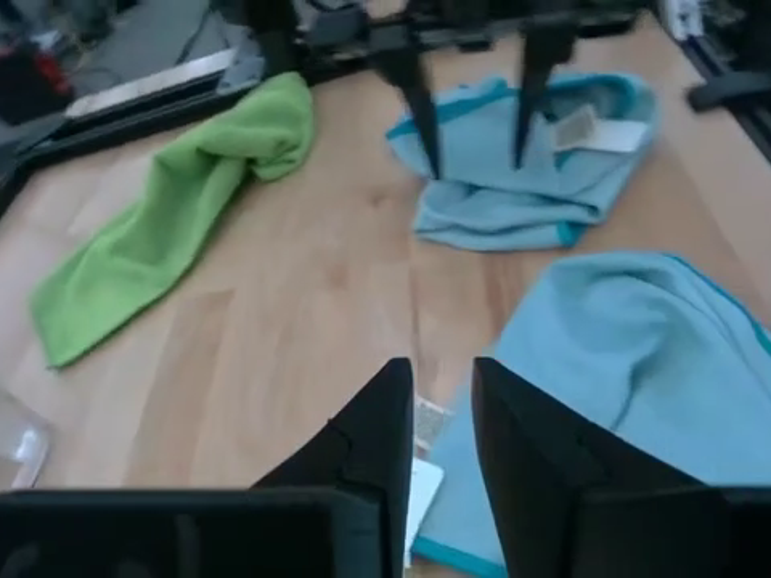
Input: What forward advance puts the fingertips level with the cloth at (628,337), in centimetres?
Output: About 13.7 cm.
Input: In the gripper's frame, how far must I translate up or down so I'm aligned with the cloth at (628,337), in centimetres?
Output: Down 5.3 cm.
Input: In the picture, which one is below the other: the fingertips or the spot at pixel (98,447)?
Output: The spot at pixel (98,447).
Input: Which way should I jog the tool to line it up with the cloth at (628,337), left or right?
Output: Right.
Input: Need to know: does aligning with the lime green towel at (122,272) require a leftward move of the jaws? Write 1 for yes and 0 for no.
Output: 1
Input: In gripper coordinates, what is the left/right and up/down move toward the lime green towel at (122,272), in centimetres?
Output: Left 23.9 cm and down 7.5 cm.
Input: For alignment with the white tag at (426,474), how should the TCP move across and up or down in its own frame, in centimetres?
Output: Right 0.4 cm and down 11.0 cm.
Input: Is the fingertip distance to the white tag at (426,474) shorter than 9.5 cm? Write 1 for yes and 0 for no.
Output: 0
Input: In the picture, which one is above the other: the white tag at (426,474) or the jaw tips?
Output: The jaw tips.
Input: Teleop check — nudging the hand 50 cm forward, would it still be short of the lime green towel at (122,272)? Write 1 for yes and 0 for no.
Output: 0
